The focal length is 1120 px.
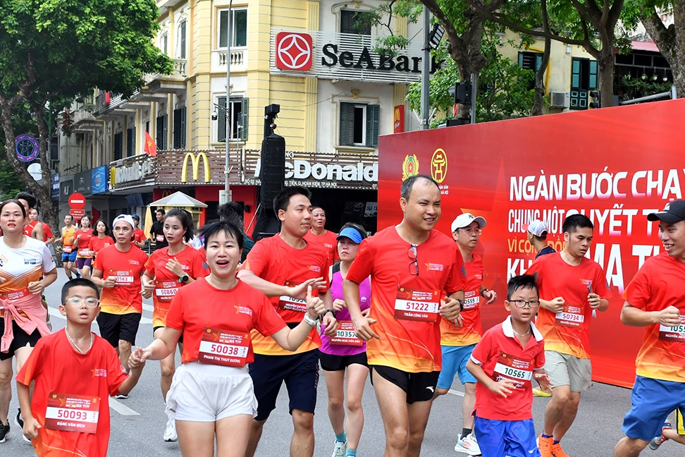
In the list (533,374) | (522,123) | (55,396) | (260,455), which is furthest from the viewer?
(522,123)

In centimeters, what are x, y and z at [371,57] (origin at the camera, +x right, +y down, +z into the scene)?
(99, -593, 3918)

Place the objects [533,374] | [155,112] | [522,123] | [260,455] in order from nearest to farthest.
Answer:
1. [533,374]
2. [260,455]
3. [522,123]
4. [155,112]

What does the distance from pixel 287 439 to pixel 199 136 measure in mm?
32507

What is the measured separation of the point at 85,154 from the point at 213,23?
22.3 meters

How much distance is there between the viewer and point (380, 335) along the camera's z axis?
5717 mm

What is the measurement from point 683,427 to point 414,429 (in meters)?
1.54

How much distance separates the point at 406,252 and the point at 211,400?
1.27 m

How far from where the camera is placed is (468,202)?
49.8ft

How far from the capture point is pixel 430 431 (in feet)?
30.8

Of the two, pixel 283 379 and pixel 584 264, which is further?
pixel 584 264

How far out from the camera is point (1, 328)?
833 centimetres

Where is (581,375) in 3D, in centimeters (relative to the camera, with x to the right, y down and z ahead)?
(174, 107, 808)

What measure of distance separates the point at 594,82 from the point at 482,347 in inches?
1499

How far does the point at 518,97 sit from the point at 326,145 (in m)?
8.02

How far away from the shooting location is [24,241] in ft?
26.9

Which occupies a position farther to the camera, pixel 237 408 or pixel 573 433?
pixel 573 433

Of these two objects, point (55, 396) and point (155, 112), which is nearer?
point (55, 396)

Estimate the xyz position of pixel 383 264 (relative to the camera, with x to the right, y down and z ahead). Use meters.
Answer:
(0.21, 0.18, 5.77)

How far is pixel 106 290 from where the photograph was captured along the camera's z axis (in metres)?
10.2

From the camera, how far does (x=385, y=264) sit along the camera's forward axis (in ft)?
18.9

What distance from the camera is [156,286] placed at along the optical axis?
9.89 m

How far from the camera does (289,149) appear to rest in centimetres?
3863
